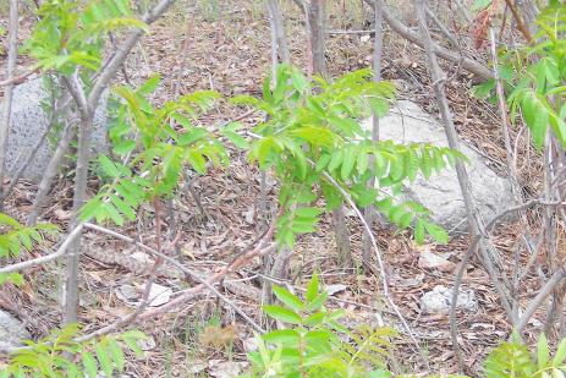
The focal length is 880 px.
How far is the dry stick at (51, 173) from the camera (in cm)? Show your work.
Endpoints: (72, 122), (28, 224)
Actual size ≈ 41.7 cm
Apparent size = sqrt((72 - 28)^2 + (224 - 122)^2) = 111 px
Depth = focal length * actual size / apparent size = 880 * 41.7 / 111 = 330.6 cm
